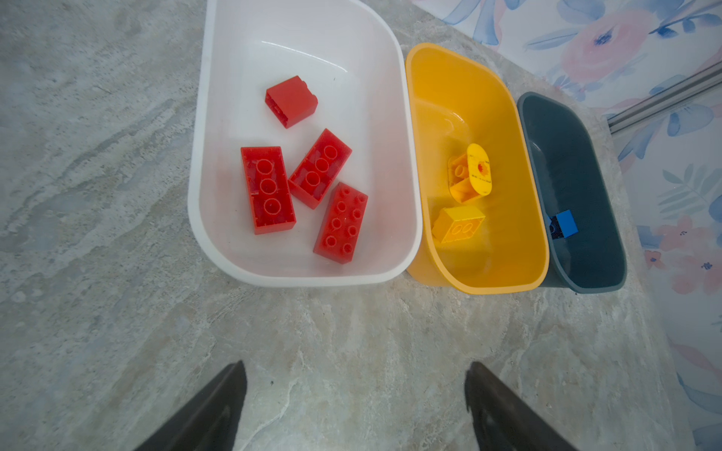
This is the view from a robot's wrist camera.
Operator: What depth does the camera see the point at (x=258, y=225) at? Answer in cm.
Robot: Maybe 19.5 cm.
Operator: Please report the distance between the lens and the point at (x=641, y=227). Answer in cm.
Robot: I'd estimate 57.5 cm.
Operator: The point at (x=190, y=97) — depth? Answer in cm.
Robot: Around 21.9 cm.
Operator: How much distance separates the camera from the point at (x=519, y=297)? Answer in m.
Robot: It's 0.332 m away.
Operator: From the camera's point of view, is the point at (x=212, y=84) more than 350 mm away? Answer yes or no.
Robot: No
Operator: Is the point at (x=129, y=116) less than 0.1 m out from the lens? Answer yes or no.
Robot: No
